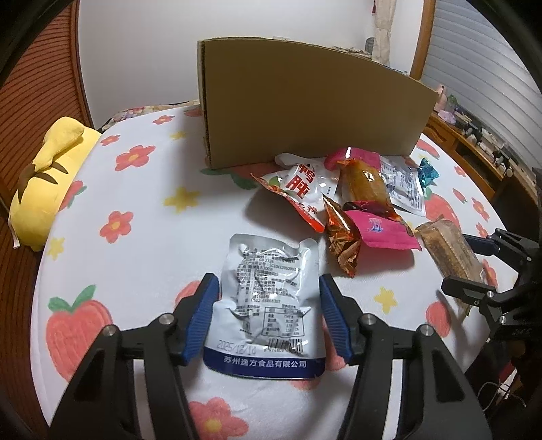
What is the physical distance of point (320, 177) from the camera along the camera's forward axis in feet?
0.612

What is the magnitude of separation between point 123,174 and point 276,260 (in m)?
0.190

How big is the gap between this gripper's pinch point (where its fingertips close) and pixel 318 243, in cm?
4.6

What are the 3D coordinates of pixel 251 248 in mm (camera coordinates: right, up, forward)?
(-12, -14, 127)

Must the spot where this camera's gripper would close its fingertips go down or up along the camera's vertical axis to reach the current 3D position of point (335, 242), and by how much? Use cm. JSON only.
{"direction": "up", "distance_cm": 2.4}

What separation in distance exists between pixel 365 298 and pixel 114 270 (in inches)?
7.05

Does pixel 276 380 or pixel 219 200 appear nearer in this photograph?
pixel 276 380

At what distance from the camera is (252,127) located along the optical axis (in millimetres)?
168

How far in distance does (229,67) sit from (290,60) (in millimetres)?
47

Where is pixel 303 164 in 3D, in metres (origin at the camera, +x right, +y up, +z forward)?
(0.032, 0.057, 0.192)

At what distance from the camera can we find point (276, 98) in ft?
0.490

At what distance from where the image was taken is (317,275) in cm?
12.1

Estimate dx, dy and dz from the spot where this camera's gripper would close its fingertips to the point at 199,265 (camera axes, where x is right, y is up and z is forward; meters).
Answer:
(-0.047, 0.008, 0.001)

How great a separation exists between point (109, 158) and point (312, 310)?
0.932ft

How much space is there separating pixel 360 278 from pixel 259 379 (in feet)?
0.313

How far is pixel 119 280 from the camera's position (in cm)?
11.4

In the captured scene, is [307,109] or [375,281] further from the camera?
[307,109]

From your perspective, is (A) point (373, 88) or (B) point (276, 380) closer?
(B) point (276, 380)

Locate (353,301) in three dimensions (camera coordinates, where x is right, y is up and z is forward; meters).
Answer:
(0.039, -0.036, 0.088)

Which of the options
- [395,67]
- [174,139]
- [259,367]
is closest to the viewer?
[259,367]

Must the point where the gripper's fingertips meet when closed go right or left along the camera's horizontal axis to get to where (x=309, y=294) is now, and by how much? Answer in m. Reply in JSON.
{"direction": "right", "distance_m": 0.023}

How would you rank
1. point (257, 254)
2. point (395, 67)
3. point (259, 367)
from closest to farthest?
point (259, 367)
point (257, 254)
point (395, 67)

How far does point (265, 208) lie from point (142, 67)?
2.040 metres

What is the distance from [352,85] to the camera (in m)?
0.151

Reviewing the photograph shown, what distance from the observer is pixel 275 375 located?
0.293 feet

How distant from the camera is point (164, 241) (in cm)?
13.9

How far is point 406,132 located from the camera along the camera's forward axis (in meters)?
0.224
